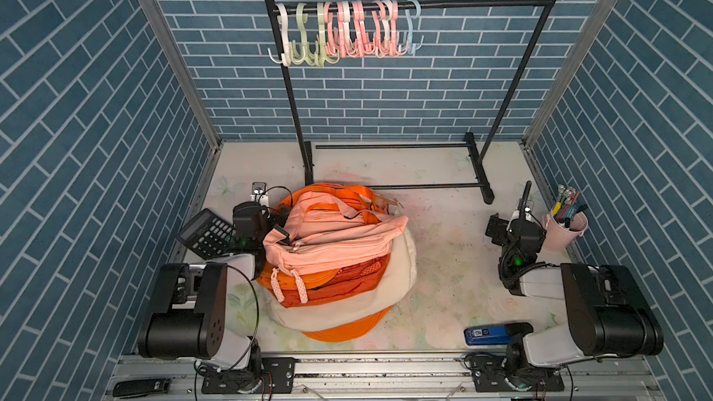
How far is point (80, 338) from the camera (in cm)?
65.8
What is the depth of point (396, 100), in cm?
112.3
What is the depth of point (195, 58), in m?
1.004
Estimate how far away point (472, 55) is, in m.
1.006
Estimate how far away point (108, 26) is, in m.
0.735
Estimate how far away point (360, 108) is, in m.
1.157
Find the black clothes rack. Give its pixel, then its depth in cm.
(306, 147), 122.1 cm
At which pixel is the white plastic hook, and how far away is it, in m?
(284, 60), 0.724 m
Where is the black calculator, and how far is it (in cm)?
(210, 236), 95.6 cm
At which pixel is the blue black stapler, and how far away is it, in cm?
(507, 332), 77.5 cm
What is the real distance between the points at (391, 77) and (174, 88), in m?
0.673
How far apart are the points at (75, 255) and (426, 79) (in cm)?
99.3
